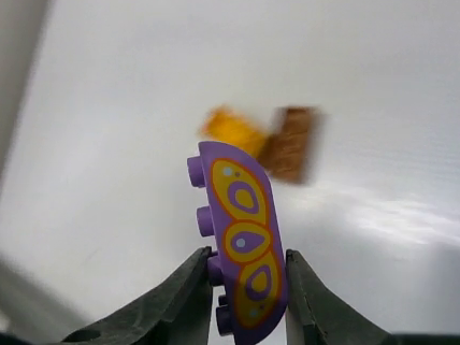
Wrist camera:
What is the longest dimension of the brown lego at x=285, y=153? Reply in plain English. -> About 6.3 centimeters, I think.
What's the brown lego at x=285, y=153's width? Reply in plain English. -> 3.5 centimeters or so.
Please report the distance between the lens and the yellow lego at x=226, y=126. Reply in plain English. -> About 37.2 centimeters from the camera.
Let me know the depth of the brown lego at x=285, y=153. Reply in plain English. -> Close to 34.8 centimeters.
